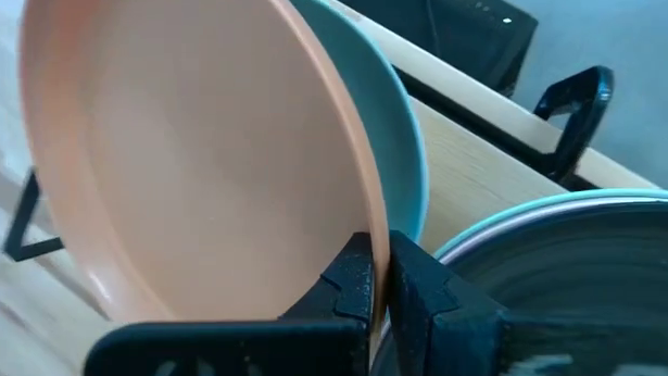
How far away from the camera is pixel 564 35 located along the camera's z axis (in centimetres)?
89.1

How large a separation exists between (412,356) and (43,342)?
0.596m

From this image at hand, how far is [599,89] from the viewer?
230 millimetres

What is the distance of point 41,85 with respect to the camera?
159 millimetres

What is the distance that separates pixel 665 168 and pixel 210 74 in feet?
3.796

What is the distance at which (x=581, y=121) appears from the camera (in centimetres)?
23.9

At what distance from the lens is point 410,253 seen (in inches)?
3.41

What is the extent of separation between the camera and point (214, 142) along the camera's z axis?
139 mm

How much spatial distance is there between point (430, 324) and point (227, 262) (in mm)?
110

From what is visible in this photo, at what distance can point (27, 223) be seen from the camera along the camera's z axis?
207 millimetres

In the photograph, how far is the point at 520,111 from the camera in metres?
0.275

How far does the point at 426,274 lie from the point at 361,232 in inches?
1.38

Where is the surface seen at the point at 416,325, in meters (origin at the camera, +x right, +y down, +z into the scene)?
(0.017, 0.027, 0.070)

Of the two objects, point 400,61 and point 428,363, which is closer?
point 428,363

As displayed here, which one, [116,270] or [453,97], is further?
[453,97]

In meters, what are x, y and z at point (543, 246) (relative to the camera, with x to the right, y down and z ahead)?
(0.075, 0.021, 0.122)

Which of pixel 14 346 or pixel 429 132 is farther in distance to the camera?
pixel 14 346
